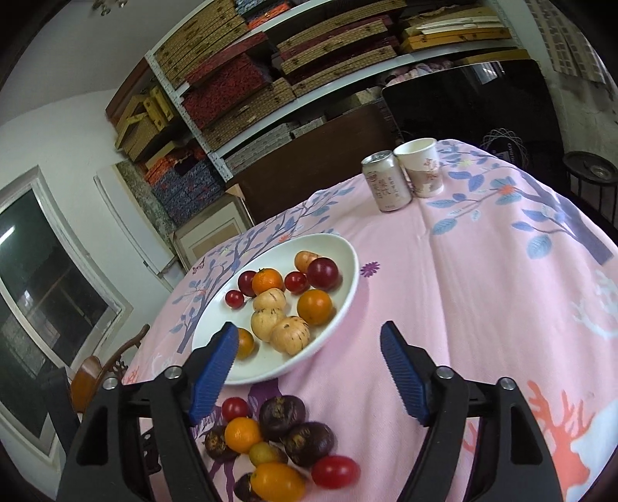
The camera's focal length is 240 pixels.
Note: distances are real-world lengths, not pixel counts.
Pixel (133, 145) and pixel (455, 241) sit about 182.6 cm from each other.
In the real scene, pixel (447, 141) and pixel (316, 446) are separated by 63.5 cm, point to point.
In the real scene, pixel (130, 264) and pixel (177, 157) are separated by 79.6 cm, point to point.
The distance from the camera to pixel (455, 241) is 23.7 cm.
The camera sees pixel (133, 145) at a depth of 114.8 cm.
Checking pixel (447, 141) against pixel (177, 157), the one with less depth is pixel (447, 141).
